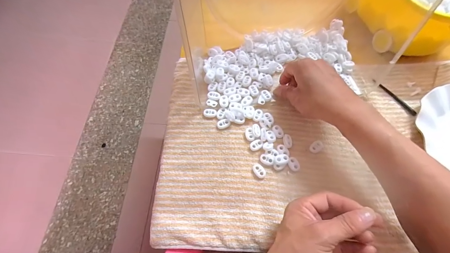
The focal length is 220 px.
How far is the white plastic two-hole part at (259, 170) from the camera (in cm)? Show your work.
Edge pixels: (254, 164), (264, 177)
Real span ~ 2.5 cm
Span in the image = sqrt((264 - 254)**2 + (177 - 164)**2) = 16 px
Depth = focal length * real span / span in the image = 220 * 2.5 / 16 = 34.4 cm
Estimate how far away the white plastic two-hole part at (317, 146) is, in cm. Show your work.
Edge pixels: (309, 147), (323, 147)
Real span ~ 2.2 cm
Span in the image = 323 - 309 = 14 px
Depth = focal length * real span / span in the image = 220 * 2.2 / 14 = 34.6 cm
